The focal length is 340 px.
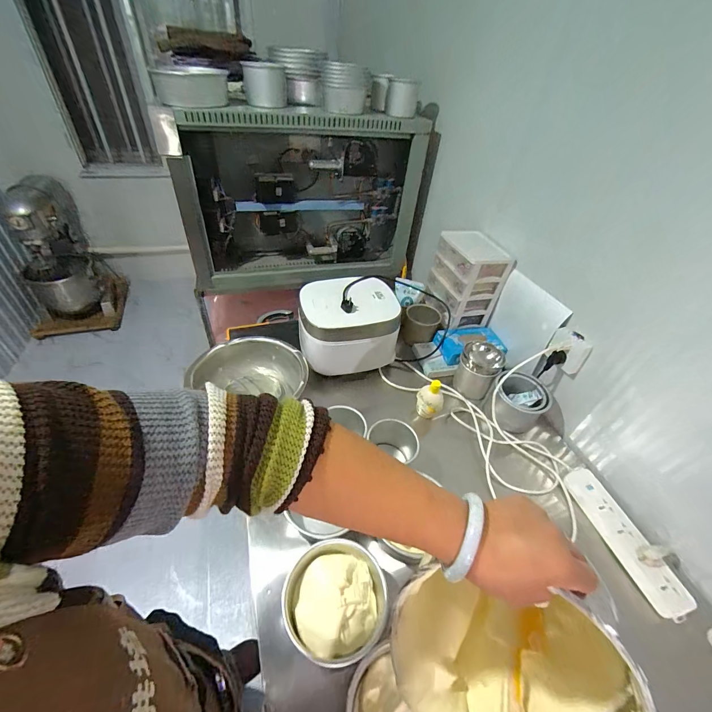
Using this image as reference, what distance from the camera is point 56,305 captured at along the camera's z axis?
6.247 ft

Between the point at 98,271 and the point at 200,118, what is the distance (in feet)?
4.662

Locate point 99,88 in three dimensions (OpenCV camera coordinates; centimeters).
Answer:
(-144.1, -150.5, 188.3)

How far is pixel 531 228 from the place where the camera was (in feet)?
4.011

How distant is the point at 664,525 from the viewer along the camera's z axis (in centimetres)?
66.9

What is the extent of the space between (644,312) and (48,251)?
2.528m

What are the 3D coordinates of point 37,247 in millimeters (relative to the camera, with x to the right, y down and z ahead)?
(-1637, -559, 1721)

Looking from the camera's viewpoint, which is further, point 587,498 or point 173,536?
point 173,536

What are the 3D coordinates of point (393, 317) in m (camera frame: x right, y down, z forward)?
(0.093, -0.097, 0.839)

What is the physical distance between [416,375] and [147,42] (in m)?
2.278

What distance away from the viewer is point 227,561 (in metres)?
1.174

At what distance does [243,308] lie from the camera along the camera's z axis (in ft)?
5.512

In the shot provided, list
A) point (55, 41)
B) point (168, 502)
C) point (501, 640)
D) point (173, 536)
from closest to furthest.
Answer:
point (168, 502) < point (501, 640) < point (173, 536) < point (55, 41)

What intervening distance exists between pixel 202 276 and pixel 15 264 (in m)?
1.346

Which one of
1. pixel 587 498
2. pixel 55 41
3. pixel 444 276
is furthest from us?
pixel 55 41

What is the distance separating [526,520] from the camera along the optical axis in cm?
29.1

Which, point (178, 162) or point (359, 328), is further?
point (178, 162)

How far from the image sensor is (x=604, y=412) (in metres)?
0.764

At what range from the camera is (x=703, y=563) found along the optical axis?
620 millimetres

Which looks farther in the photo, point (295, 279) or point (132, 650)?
point (295, 279)

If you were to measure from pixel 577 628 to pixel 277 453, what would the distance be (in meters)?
0.460

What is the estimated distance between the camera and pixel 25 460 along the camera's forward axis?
182mm

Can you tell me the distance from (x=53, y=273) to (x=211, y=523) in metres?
1.656
